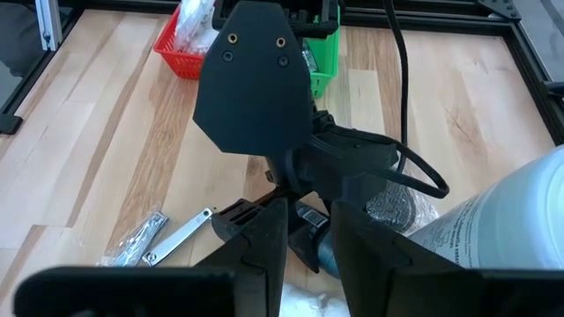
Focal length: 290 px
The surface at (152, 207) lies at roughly 32cm from the camera.
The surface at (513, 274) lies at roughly 4cm from the camera.
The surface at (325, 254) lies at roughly 27cm from the camera.
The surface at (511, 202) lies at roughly 11cm from the camera.
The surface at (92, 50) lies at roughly 44cm from the camera.
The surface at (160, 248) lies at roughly 29cm from the camera.
